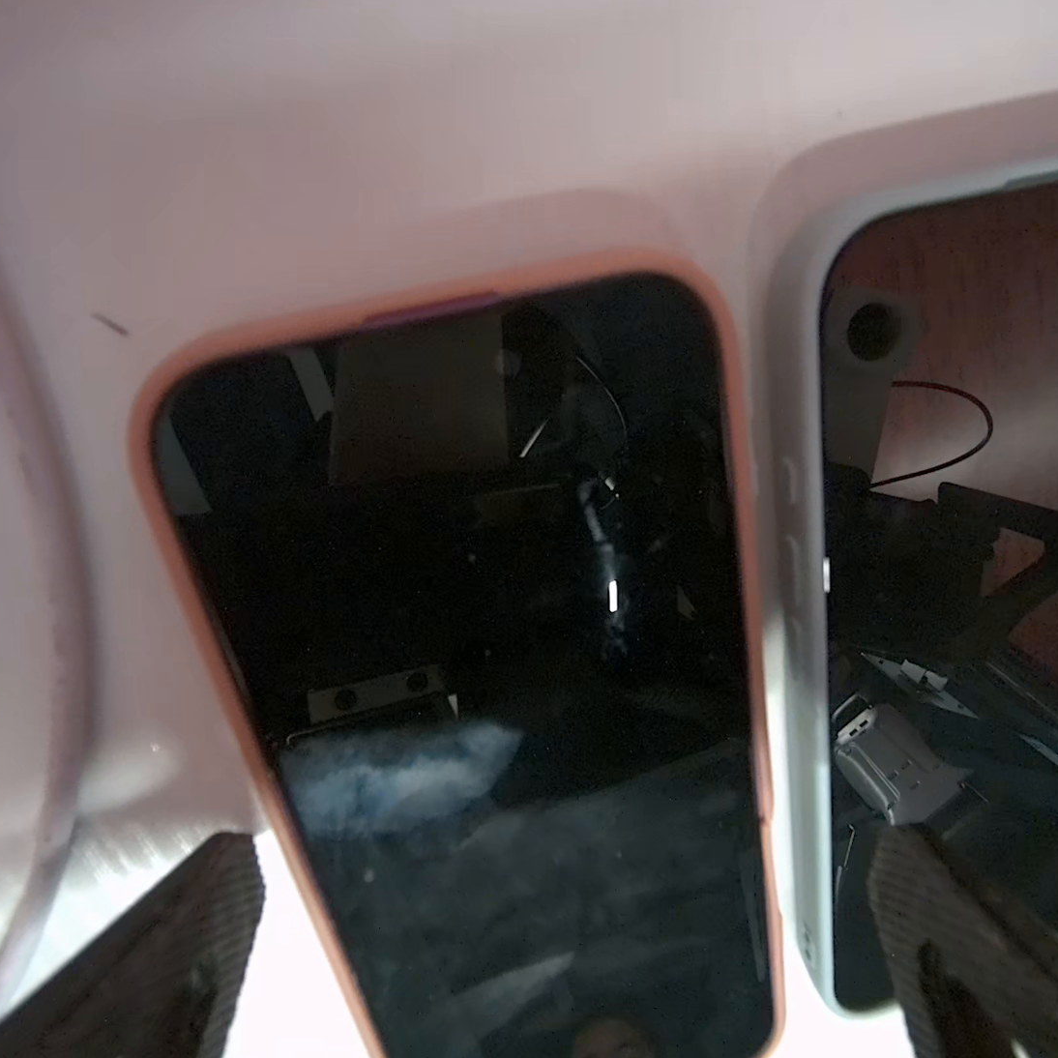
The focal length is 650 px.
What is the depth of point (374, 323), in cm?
8.2
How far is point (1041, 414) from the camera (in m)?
0.102
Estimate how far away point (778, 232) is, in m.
0.092
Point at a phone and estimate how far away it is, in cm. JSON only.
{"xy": [443, 480], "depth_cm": 8.9}
